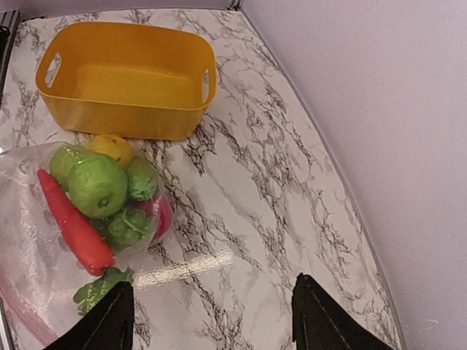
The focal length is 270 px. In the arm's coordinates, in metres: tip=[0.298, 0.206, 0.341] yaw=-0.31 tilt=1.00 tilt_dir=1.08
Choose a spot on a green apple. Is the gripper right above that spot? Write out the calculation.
Green apple: pixel (97, 184)
Going straight down, the gripper lands at: (151, 297)
Error right in the picture ≈ -0.076 m
Error up in the picture ≈ 0.112 m
Picture right, in the arm's axes = (cos(yaw), sin(yaw)) = (cos(-0.31), sin(-0.31)) = (0.952, -0.305)
Picture up, in the arm's axes = (-sin(yaw), cos(yaw)) = (0.305, 0.952)
Move = error right × picture right + error up × picture up = -0.076 × (0.952, -0.305) + 0.112 × (0.305, 0.952) = (-0.038, 0.130) m
New position = tip + move = (0.298, 0.206) + (-0.038, 0.130) = (0.260, 0.336) m
Length of the move = √((-0.038)² + 0.130²) = 0.135 m
Lined up (within 0.02 m)? 0.135 ≥ 0.02, so no
